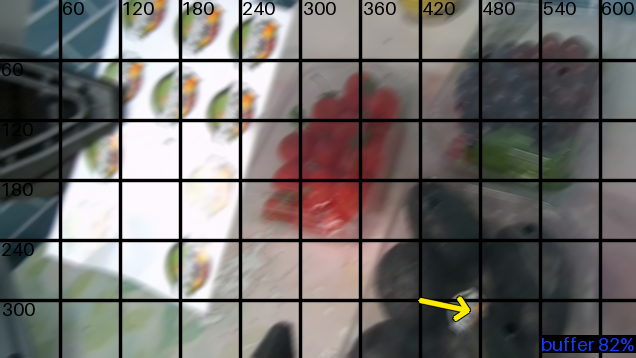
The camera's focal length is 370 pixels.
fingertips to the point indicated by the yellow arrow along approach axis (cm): 10.5
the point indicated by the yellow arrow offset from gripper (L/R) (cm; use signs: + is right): 6.3
